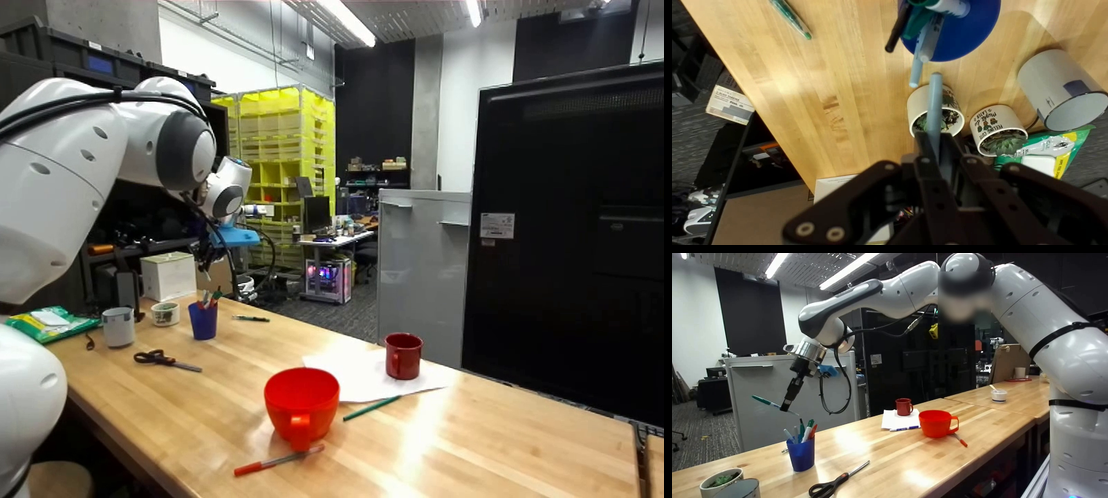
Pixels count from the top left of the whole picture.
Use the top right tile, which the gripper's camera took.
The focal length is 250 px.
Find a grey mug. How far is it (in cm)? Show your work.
Position in the image: (1052, 82)
Opposite edges: (1038, 53), (1086, 124)
Apparent span = √((1086 − 1038)² + (124 − 53)²) = 86 px
Real span ≈ 10.9 cm
Distance from the camera = focal length × real span / apparent span = 250 × 10.9 / 86 = 31.7 cm
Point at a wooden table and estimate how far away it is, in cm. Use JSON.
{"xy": [862, 142], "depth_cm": 47.5}
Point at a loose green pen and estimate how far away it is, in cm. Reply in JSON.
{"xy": [791, 20], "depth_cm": 27.7}
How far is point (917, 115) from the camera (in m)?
0.35
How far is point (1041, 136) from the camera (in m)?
0.46
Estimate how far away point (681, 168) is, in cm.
216.0
